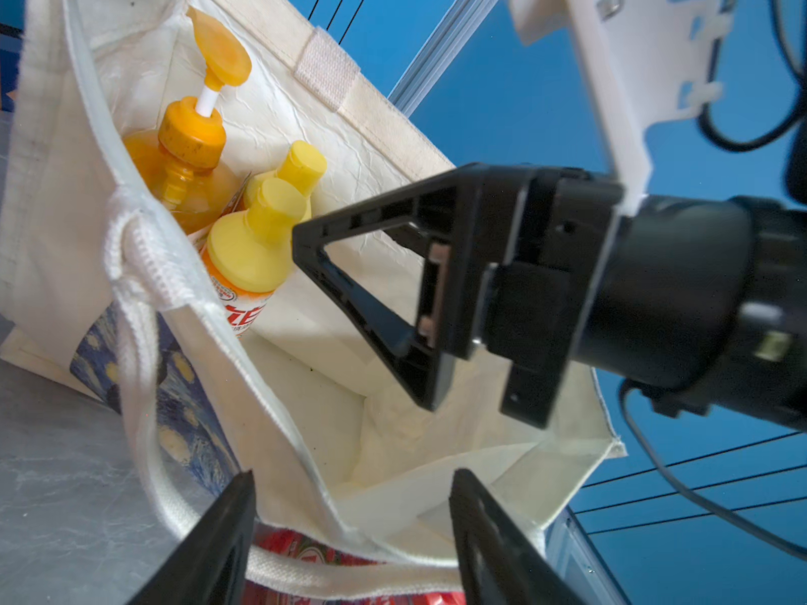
left or right from the jaws to the yellow cap near (301, 169)	left
the orange dish soap bottle near (247, 257) left-right offset relative to the gripper (cm; positive means right)	-6.6
tool tip to the yellow cap near (301, 169) along axis (cm)	16.8
camera-to-orange dish soap bottle near (247, 257) distance (cm)	20.5
EE-frame vertical error the orange dish soap bottle near (247, 257) (cm; positive means up)	+1.5
